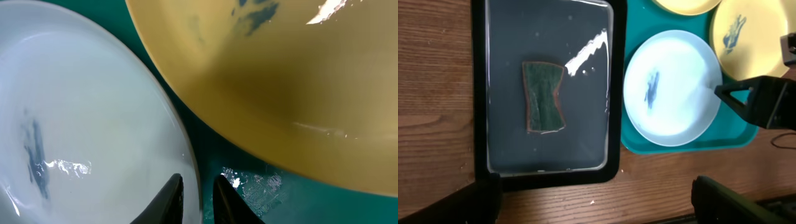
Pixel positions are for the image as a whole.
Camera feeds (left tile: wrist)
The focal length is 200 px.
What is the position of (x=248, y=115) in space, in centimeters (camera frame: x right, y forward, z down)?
(2.4, 9.2, 0.2)

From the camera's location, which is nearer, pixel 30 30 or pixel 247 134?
pixel 247 134

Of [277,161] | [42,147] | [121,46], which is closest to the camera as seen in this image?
[277,161]

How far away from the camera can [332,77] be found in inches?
3.32

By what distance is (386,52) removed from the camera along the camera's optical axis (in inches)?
3.01

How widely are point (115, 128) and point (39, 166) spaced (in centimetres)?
7.4

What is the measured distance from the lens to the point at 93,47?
0.106m

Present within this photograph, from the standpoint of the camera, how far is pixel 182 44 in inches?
3.59

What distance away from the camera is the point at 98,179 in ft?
0.419

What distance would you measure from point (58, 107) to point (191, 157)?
0.089 metres

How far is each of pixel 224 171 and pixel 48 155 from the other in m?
0.118

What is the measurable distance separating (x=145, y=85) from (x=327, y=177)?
0.088 m

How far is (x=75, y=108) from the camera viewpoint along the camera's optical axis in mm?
121

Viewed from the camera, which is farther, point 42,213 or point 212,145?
point 42,213

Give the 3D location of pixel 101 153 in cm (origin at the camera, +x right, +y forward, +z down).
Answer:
(-5.8, 12.2, 2.6)

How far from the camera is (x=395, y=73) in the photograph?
7.7cm

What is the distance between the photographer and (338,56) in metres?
0.082
